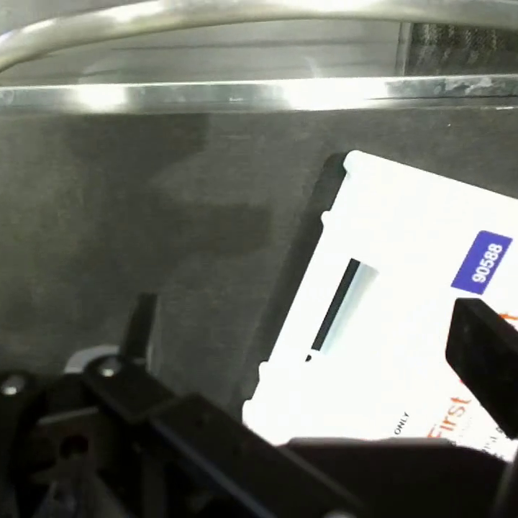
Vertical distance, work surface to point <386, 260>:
6.3 centimetres
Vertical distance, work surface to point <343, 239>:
5.3 centimetres
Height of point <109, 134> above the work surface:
0.0 centimetres
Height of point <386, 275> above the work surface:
6.2 centimetres
